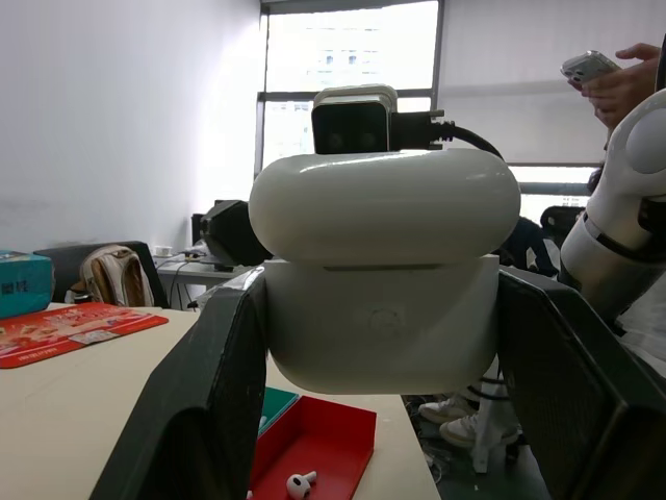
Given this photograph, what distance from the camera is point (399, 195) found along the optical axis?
75 mm

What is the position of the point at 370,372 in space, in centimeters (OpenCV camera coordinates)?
(0.9, 2.6, 9.0)

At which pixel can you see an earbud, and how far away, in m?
(303, 483), 0.302 m

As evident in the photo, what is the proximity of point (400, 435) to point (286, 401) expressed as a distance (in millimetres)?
122

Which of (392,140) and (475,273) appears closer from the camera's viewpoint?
(475,273)

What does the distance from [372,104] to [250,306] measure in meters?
0.157

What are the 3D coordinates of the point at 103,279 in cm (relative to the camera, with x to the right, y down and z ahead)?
(-56.8, 6.6, 101.3)

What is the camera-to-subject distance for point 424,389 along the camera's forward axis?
88mm

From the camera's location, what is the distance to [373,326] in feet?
0.293

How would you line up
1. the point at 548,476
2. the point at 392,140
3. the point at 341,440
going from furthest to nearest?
the point at 341,440, the point at 392,140, the point at 548,476

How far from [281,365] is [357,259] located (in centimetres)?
3.3

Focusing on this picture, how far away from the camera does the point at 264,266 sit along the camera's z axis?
96mm

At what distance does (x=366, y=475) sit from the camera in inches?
13.67

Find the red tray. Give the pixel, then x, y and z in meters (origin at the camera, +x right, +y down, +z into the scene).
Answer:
(322,443), at (-0.009, 0.180, 0.386)

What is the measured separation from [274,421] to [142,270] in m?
0.940

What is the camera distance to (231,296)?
8.2 centimetres

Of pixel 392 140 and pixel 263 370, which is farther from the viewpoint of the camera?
pixel 392 140

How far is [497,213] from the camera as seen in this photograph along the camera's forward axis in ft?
0.247

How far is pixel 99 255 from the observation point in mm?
1029
